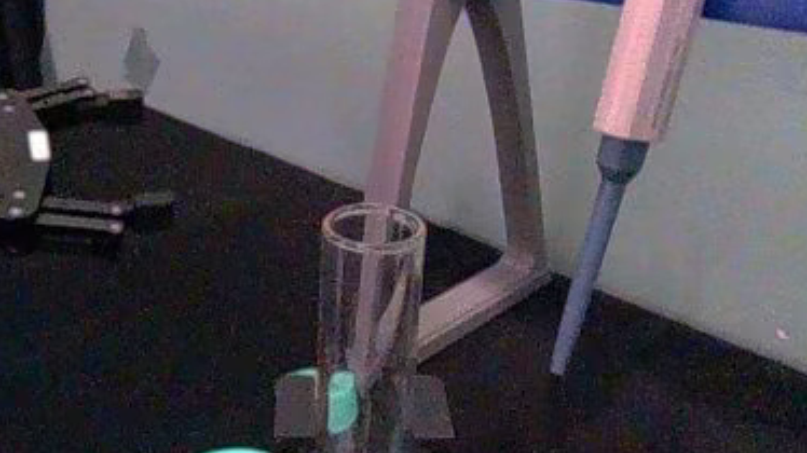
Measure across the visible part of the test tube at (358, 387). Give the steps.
True size ≈ 1.5 cm
Edge pixels: (317, 385), (410, 390)
Apparent size = √((410 − 317)² + (390 − 385)²) = 93 px
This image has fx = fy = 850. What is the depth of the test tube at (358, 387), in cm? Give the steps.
Distance from the camera = focal length × true size ÷ apparent size = 850 × 1.5 ÷ 93 = 13.7 cm
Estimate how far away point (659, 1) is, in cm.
29.1
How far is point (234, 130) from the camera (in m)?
0.791
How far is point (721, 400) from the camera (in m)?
0.419
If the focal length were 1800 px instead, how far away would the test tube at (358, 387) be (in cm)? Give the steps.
Distance from the camera = focal length × true size ÷ apparent size = 1800 × 1.5 ÷ 93 = 29.0 cm
